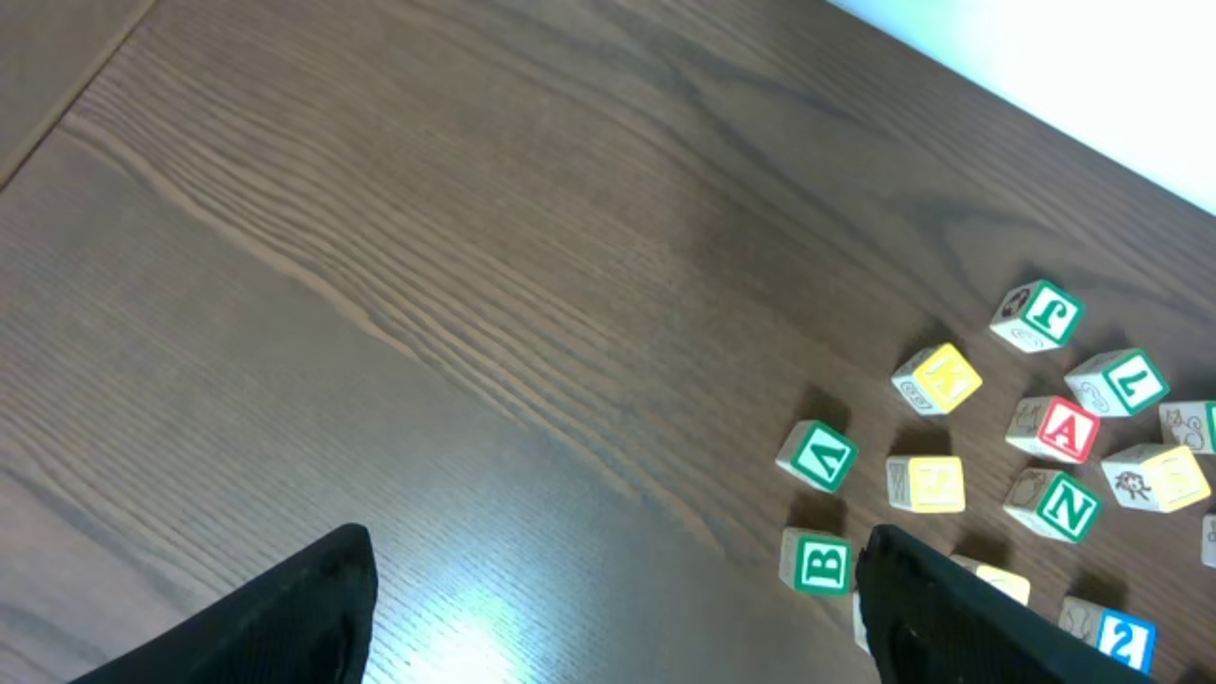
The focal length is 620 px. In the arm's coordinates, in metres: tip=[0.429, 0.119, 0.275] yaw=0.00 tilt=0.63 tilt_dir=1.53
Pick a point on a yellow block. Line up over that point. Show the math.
Yellow block: at (947, 379)
Going straight down, the gripper lands at: (597, 479)
Offset right in the picture ~ 0.199 m
Offset up in the picture ~ 0.058 m
Picture right, in the arm's axes = (cos(yaw), sin(yaw)) = (cos(0.00), sin(0.00)) = (1.000, 0.000)
Picture up, in the arm's axes = (-sin(yaw), cos(yaw)) = (0.000, 1.000)
Move = offset right * picture right + offset up * picture up = 0.199 * (1.000, 0.000) + 0.058 * (0.000, 1.000) = (0.199, 0.058) m
Goal = tip + move = (0.429, 0.119) + (0.199, 0.058) = (0.628, 0.177) m
Length of the move = sqrt(0.199**2 + 0.058**2) = 0.207 m
Lined up before moving (within 0.02 m)? 0.207 >= 0.02, so no
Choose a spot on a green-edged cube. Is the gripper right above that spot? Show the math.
Green-edged cube: at (817, 455)
Going straight down, the gripper lands at: (597, 479)
Offset right in the picture ~ 0.123 m
Offset up in the picture ~ 0.015 m
Picture right, in the arm's axes = (cos(yaw), sin(yaw)) = (cos(0.00), sin(0.00)) = (1.000, 0.000)
Picture up, in the arm's axes = (-sin(yaw), cos(yaw)) = (0.000, 1.000)
Move = offset right * picture right + offset up * picture up = 0.123 * (1.000, 0.000) + 0.015 * (0.000, 1.000) = (0.123, 0.015) m
Goal = tip + move = (0.429, 0.119) + (0.123, 0.015) = (0.552, 0.134) m
Length of the move = sqrt(0.123**2 + 0.015**2) = 0.124 m
Lined up (within 0.02 m)? 0.124 >= 0.02, so no
